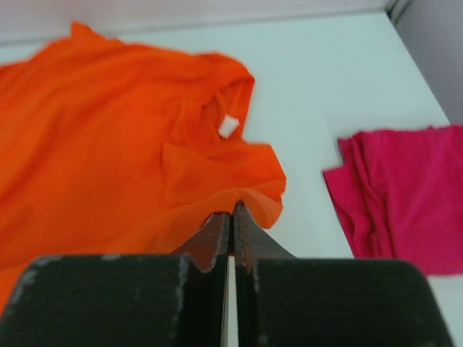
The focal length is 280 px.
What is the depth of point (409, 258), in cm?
31.2
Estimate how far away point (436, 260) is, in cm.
31.9
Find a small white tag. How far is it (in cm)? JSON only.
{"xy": [228, 126], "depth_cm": 38.0}
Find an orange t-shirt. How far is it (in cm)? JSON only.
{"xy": [101, 144], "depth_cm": 35.1}
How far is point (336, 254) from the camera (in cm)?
34.7
